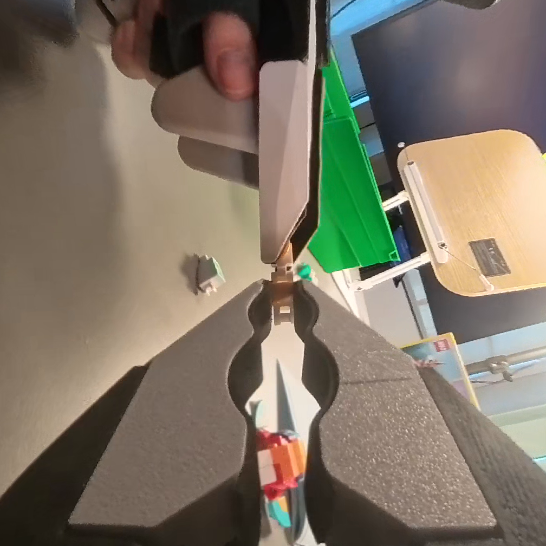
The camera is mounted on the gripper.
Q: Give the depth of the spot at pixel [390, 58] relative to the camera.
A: Approx. 153.7cm.
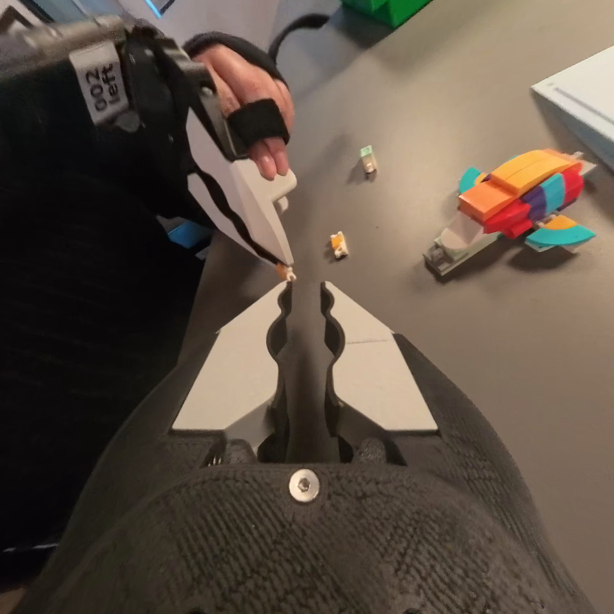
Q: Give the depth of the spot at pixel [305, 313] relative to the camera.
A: Approx. 17.8cm.
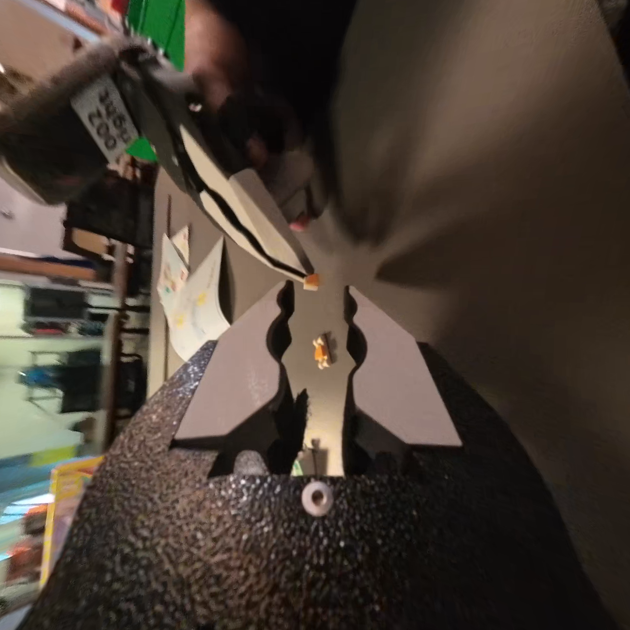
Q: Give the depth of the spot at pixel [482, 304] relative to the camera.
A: Approx. 11.1cm.
